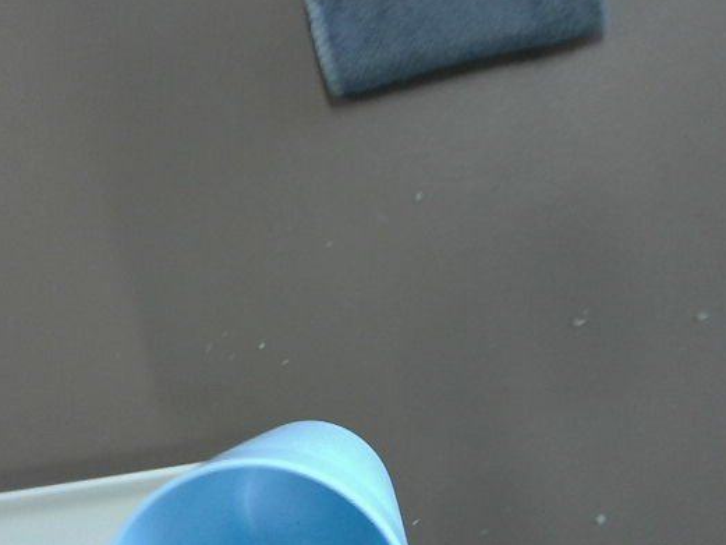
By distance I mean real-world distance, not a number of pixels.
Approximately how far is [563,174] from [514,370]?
84 millimetres

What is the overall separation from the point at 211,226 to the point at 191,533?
13.9cm

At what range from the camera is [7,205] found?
315 millimetres

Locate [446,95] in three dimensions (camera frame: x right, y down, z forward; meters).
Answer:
(0.037, -0.078, 0.281)

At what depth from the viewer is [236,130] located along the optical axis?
11.71 inches

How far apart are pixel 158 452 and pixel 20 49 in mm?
214

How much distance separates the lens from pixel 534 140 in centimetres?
27.2

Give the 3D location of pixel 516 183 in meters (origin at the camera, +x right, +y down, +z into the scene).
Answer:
(0.065, -0.038, 0.272)

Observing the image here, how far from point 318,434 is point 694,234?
168mm

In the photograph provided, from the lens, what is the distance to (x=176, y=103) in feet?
1.00

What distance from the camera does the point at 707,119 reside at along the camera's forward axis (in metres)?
0.26

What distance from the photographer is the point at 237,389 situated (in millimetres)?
284

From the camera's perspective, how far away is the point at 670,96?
0.867 ft

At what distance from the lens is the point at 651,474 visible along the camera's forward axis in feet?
0.82

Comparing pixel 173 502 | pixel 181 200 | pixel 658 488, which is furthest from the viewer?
pixel 181 200

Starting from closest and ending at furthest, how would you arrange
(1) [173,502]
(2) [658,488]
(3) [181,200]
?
(1) [173,502] < (2) [658,488] < (3) [181,200]

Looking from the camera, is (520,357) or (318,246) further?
(318,246)

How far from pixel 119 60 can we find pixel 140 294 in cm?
11.6

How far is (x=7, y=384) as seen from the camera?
0.30m

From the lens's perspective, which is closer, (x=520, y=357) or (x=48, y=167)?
(x=520, y=357)

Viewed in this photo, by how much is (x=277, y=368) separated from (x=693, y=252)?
0.18m

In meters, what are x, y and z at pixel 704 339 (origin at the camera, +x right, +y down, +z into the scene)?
(0.133, 0.026, 0.253)
